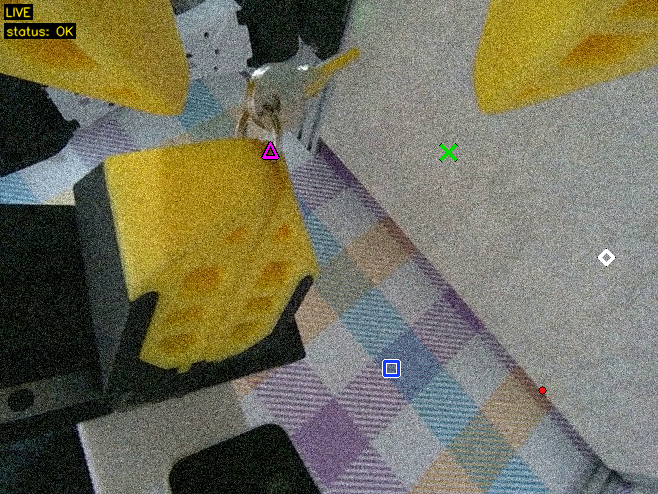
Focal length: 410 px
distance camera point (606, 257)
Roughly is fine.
Its depth is about 415 millimetres.

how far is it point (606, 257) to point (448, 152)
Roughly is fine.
Around 209 millimetres, point to point.

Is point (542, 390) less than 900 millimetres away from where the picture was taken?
Yes

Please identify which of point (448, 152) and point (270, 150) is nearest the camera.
The nearer one is point (270, 150).

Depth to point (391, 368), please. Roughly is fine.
The camera is 661 millimetres from point (391, 368).

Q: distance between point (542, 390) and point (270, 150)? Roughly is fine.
685 millimetres

